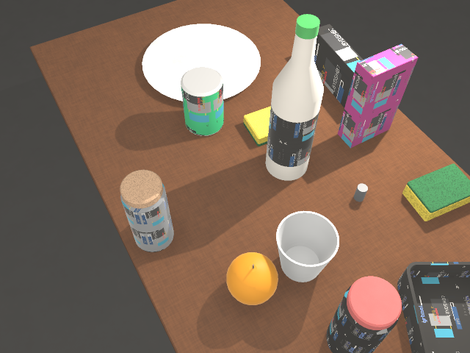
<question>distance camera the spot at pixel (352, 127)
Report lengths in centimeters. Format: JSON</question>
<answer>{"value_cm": 83.8}</answer>
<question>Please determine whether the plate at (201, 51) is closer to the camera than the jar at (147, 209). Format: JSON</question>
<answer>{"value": false}</answer>
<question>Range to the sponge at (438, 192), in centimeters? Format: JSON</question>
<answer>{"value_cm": 77.5}</answer>
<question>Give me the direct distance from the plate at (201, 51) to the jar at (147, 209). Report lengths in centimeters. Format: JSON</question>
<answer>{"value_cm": 49.8}</answer>
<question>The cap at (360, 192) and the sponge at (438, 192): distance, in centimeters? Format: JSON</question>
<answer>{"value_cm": 12.7}</answer>
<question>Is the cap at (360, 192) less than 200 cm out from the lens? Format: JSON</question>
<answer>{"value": true}</answer>
